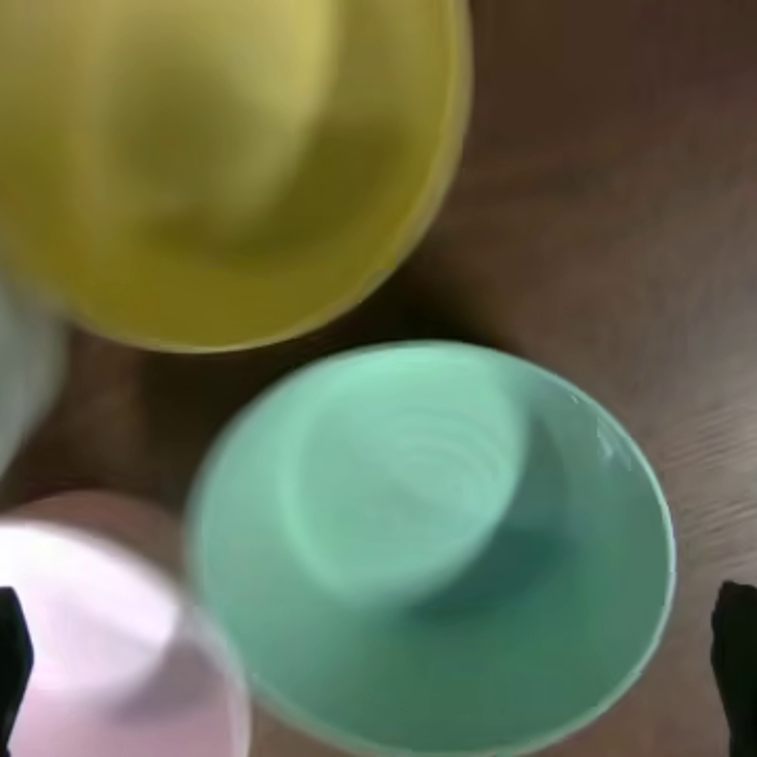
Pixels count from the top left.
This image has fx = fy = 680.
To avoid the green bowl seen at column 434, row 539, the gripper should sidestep left.
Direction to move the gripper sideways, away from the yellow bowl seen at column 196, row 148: right.
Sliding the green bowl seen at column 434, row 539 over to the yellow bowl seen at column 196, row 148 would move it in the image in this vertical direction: up.
